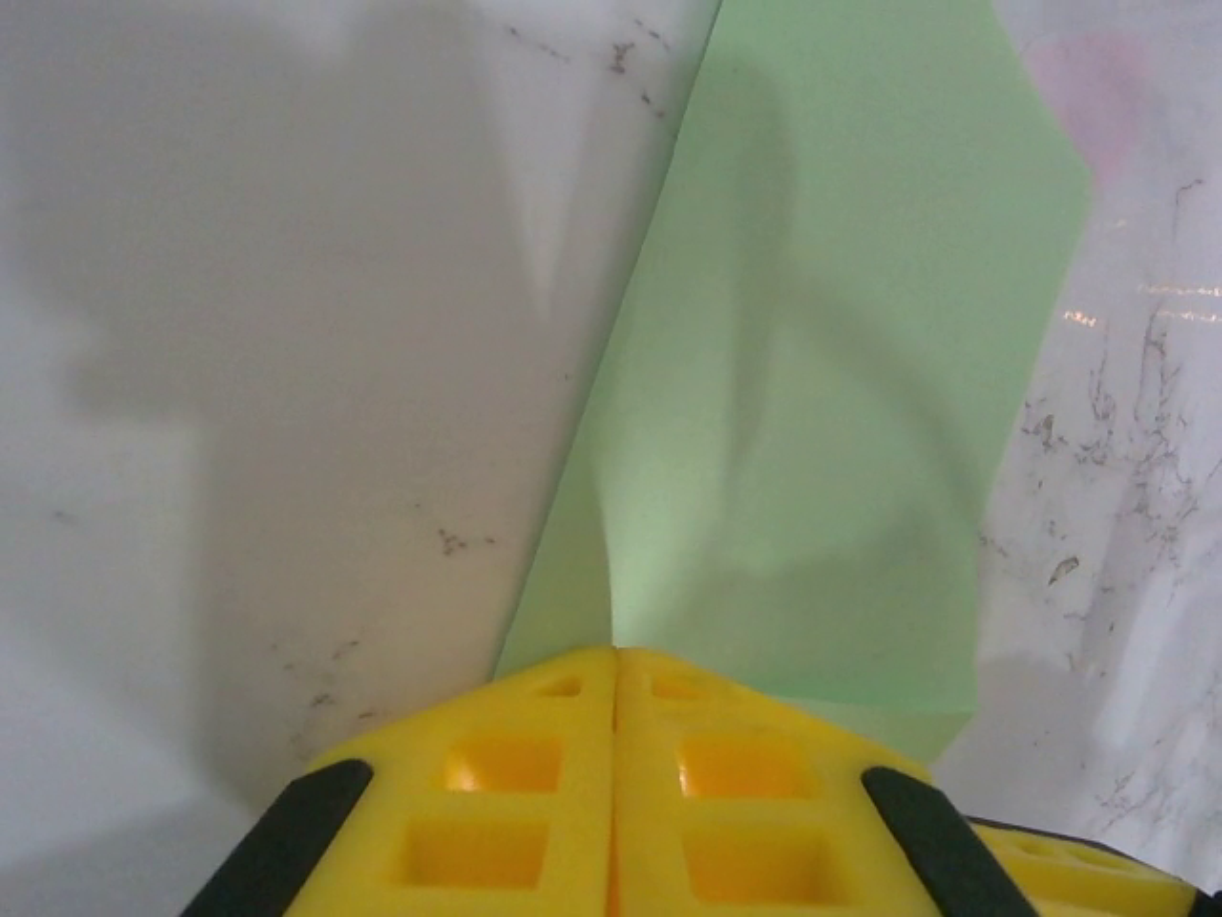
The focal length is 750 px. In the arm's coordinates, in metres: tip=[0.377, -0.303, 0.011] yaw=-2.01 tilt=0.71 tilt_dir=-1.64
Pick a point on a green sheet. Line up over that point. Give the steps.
Green sheet: pixel (842, 295)
Where the gripper would land: (616, 688)
Offset right in the image ≈ 0.037 m
Offset up in the image ≈ 0.047 m
Image right, in the arm's axes = (cos(yaw), sin(yaw)) = (cos(-2.01), sin(-2.01)) = (-0.425, -0.905)
Image up, in the arm's axes = (-sin(yaw), cos(yaw)) = (0.905, -0.425)
Move = offset right × image right + offset up × image up = 0.037 × (-0.425, -0.905) + 0.047 × (0.905, -0.425) = (0.027, -0.053) m
Goal = tip + move = (0.377, -0.303) + (0.027, -0.053) = (0.404, -0.356) m
Distance to move = √(0.027² + (-0.053)²) = 0.059 m
Already lined up (within 0.02 m)? 0.059 ≥ 0.02, so no
